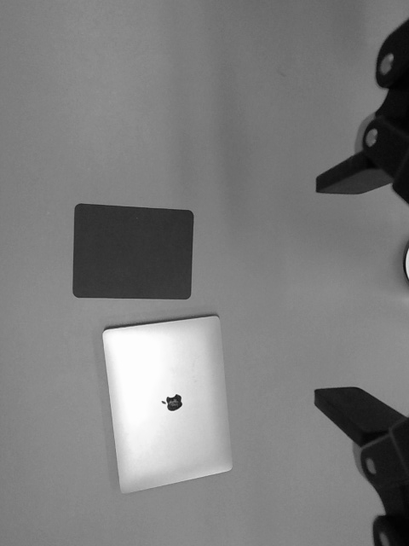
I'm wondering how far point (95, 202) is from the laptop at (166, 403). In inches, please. 15.0 inches.
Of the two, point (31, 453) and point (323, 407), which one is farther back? Point (31, 453).
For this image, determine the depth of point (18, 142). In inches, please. 21.6 inches.
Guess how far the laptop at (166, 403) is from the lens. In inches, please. 23.8 inches.
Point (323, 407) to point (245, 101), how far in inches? 24.1 inches.
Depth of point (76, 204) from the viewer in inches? 22.4 inches.
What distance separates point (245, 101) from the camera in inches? 24.4 inches.
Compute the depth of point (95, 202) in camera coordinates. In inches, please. 22.6 inches.
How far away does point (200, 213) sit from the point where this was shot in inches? 24.0 inches.
